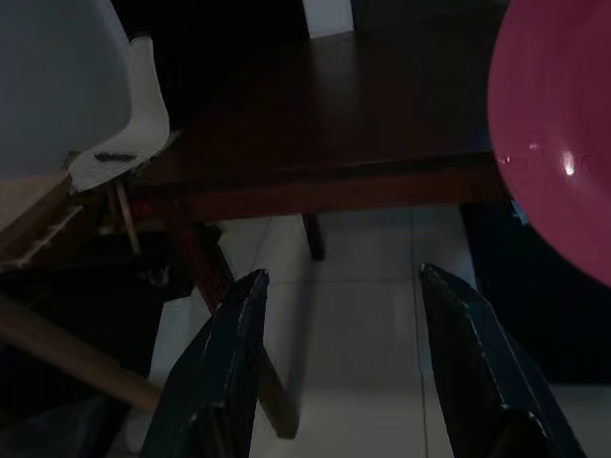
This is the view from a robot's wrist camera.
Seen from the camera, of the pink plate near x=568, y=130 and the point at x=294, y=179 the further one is the point at x=294, y=179.
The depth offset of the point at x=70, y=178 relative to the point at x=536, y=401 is 44.4 centimetres.
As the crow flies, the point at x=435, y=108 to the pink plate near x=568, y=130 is 22.9 centimetres.
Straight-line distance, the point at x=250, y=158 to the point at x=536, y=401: 43.9 centimetres.
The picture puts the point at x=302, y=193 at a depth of 45.4 centimetres.
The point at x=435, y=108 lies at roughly 47.9 centimetres from the camera.
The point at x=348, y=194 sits 44.4 centimetres from the camera.
